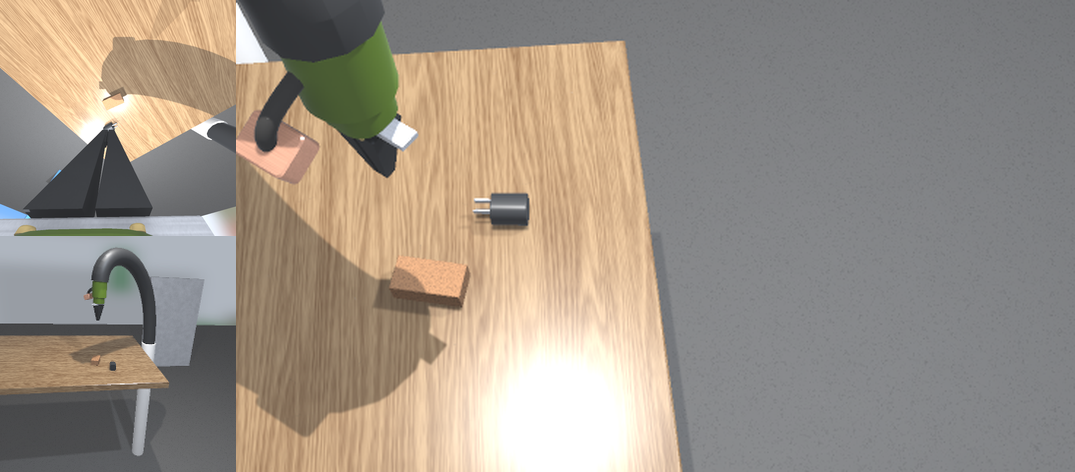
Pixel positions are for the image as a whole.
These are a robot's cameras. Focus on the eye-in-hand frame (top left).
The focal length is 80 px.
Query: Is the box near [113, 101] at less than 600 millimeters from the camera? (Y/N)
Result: Y
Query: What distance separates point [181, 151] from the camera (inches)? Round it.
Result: In this image, the depth of point [181, 151] is roughly 60 inches.
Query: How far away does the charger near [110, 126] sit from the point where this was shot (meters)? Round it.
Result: Along the camera's viewing axis, the charger near [110, 126] is 0.31 meters out.
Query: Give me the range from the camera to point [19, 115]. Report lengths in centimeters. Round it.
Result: Point [19, 115] has a depth from the camera of 127 centimeters.
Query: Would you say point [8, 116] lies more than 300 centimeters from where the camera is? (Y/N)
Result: N
